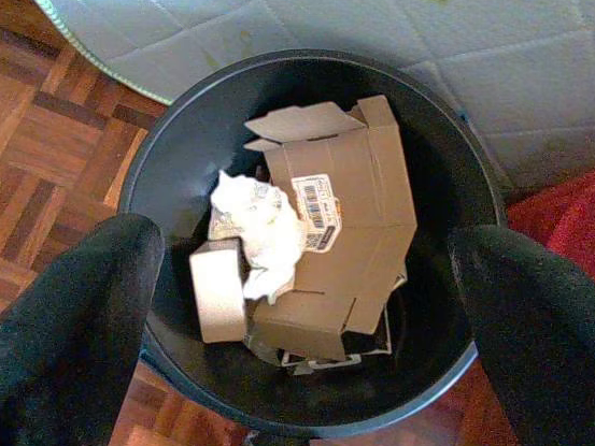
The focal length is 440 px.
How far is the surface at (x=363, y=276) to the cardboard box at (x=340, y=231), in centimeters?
7.1 cm
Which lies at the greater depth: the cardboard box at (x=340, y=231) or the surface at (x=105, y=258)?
the cardboard box at (x=340, y=231)
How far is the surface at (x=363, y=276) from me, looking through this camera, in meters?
0.402 m
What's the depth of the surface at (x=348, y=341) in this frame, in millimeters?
384 mm
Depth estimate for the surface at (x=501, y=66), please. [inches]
12.7 in
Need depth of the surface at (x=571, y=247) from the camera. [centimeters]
31.1 cm
